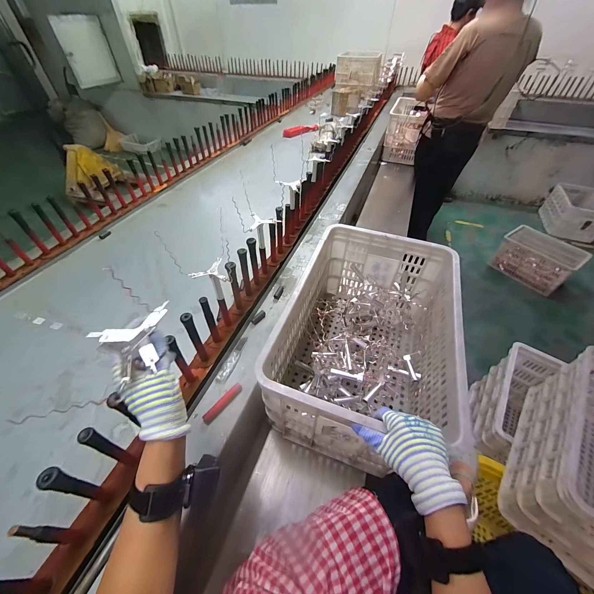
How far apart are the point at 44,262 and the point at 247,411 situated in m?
0.785

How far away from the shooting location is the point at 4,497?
17.30 inches

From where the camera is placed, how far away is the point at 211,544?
52.2 cm

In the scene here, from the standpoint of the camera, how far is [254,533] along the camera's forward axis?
54.9cm

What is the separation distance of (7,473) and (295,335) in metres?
0.591

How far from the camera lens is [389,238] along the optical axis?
76.6 centimetres

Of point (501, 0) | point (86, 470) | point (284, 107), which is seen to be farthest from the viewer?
point (284, 107)

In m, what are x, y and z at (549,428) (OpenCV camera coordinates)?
(0.778, 0.405, 0.813)

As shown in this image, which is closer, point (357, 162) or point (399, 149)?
point (357, 162)

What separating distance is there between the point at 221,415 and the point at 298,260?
0.517 meters

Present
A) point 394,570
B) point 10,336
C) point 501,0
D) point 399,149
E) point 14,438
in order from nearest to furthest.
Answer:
point 394,570 → point 14,438 → point 10,336 → point 501,0 → point 399,149

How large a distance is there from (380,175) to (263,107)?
958 millimetres

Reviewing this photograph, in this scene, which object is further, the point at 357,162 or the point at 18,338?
the point at 357,162

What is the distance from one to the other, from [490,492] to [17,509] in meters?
1.344

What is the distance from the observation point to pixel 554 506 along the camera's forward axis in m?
0.621

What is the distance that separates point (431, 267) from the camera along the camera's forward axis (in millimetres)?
780

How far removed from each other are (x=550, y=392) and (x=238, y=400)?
109.8 cm

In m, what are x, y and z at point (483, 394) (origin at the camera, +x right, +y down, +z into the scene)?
(0.950, 0.496, 1.340)

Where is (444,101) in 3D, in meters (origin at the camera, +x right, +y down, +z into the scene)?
(0.849, -1.123, 1.513)

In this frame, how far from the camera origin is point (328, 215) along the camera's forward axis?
3.518ft

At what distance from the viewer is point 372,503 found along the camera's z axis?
44.7cm

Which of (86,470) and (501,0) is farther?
(501,0)

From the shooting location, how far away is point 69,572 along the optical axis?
35.8 cm
